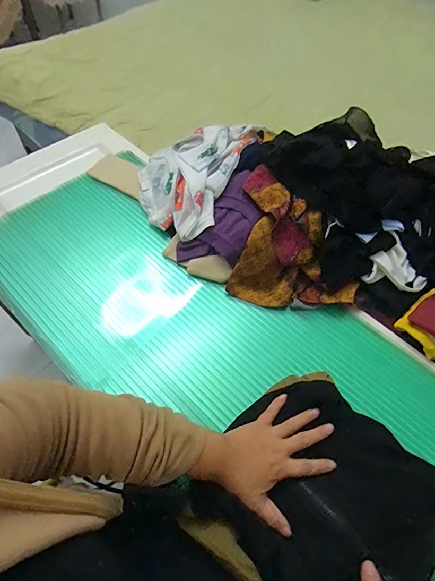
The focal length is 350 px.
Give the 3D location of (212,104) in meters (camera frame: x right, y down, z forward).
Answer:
(-0.014, -0.560, 1.053)

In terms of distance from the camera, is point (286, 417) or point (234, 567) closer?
point (234, 567)

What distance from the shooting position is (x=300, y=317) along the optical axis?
0.622 m

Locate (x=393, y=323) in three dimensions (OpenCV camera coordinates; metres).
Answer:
(0.306, 0.058, 0.606)

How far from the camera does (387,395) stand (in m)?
0.579

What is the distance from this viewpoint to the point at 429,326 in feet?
1.871

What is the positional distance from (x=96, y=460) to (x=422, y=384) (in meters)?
0.506

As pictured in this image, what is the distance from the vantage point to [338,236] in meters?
0.595

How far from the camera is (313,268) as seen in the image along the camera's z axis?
0.605 metres

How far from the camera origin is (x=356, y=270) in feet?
1.975

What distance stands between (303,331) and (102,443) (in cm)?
39.2

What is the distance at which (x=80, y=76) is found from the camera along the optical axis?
1.040m

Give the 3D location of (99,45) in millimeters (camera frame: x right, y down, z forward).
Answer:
(-374, -776, 1104)

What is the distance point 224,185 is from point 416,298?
0.398m

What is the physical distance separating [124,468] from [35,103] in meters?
1.052

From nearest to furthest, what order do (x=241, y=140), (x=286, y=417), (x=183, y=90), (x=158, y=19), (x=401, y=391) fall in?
1. (x=286, y=417)
2. (x=401, y=391)
3. (x=241, y=140)
4. (x=183, y=90)
5. (x=158, y=19)

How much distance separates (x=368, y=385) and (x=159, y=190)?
53.5 centimetres

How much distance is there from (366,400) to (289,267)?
0.839 feet

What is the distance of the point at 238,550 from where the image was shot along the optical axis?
40.1cm

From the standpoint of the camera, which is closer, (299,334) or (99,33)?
(299,334)

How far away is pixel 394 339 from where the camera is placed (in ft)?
1.964

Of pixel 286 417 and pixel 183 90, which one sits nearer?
pixel 286 417

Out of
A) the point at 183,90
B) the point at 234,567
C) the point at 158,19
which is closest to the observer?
the point at 234,567
